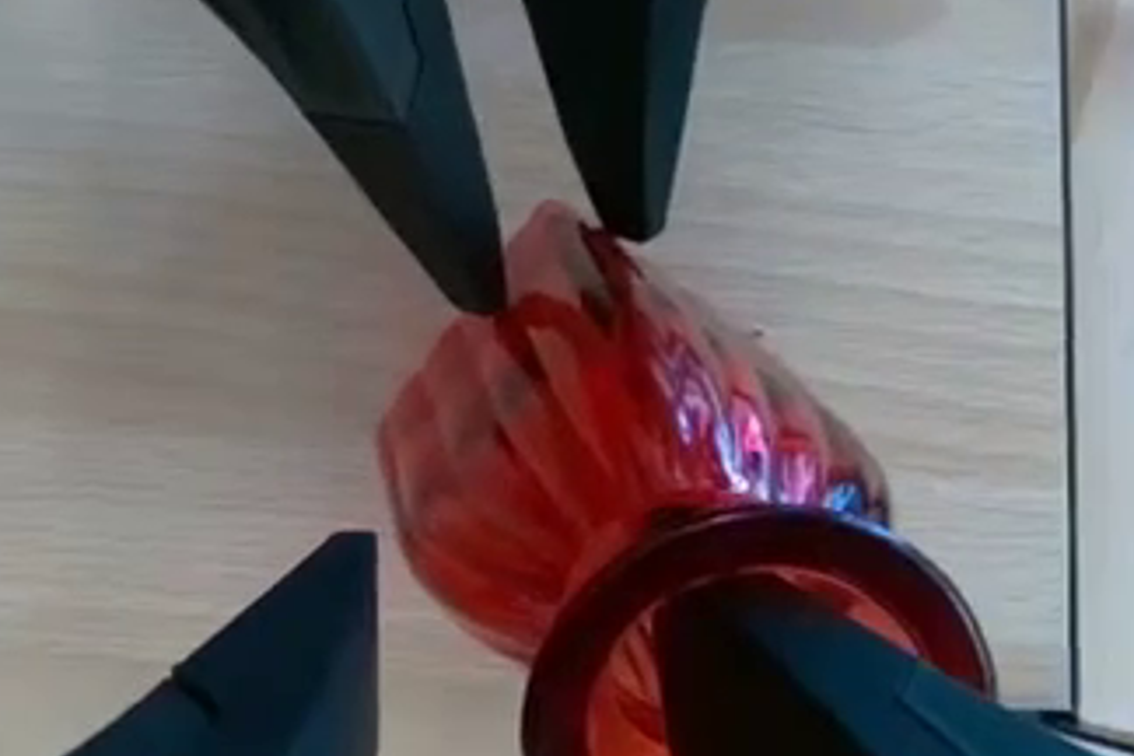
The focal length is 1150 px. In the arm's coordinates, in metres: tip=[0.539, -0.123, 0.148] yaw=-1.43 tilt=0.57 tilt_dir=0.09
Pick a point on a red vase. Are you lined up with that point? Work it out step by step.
Red vase: pixel (621, 467)
Where the gripper would land: (483, 588)
Offset right in the image ≈ 0.014 m
Offset up in the image ≈ 0.013 m
Image right, in the arm's axes = (cos(yaw), sin(yaw)) = (cos(-1.43), sin(-1.43)) = (0.140, -0.990)
Image up, in the arm's axes = (-sin(yaw), cos(yaw)) = (0.990, 0.140)
Move = offset right × image right + offset up × image up = 0.014 × (0.140, -0.990) + 0.013 × (0.990, 0.140) = (0.015, -0.012) m
Target = tip + move = (0.539, -0.123) + (0.015, -0.012) = (0.554, -0.135) m
Distance to move = √(0.015² + (-0.012)²) = 0.019 m
Lined up (within 0.02 m)? 0.019 < 0.02, so yes
